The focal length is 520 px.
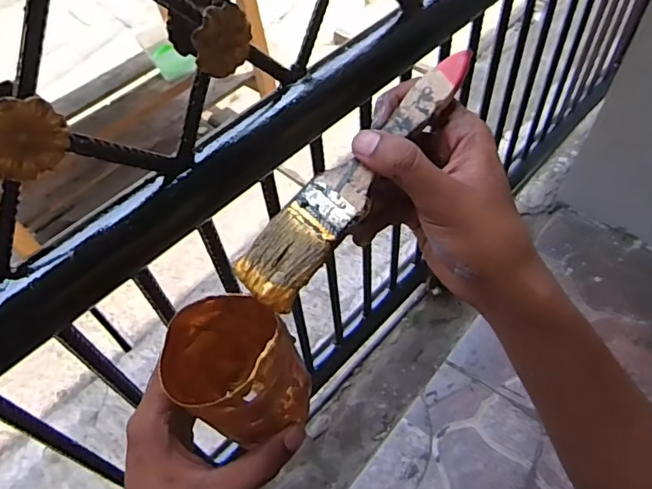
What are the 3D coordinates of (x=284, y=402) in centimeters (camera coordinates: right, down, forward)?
(-2.4, 9.0, 29.7)

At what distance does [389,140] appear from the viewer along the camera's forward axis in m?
0.26

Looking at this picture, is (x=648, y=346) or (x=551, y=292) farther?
(x=648, y=346)

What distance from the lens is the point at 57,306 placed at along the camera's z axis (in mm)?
321

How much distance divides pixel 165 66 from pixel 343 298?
84.3cm

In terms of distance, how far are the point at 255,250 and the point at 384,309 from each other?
0.57 metres

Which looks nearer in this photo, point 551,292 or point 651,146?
point 551,292

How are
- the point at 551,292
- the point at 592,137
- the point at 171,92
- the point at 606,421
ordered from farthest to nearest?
the point at 171,92
the point at 592,137
the point at 606,421
the point at 551,292

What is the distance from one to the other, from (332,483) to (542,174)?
0.82 meters

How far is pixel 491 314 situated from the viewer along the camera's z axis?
30.4 cm

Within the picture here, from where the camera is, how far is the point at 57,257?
0.31 meters

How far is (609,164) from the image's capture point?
1.04 m

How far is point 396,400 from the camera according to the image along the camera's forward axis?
0.88 meters

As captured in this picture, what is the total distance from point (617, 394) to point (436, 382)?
0.58 m

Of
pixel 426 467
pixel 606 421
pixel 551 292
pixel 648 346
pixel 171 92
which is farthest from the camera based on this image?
pixel 171 92

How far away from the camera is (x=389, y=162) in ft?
0.84

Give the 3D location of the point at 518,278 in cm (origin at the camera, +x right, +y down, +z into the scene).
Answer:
(10.2, 1.8, 27.6)

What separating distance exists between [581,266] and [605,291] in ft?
0.20

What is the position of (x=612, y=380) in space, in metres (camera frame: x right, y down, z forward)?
(0.164, 0.078, 0.297)

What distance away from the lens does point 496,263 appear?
273mm

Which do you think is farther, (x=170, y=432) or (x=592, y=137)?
(x=592, y=137)

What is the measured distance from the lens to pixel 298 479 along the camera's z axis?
816 millimetres

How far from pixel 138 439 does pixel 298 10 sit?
2050 millimetres
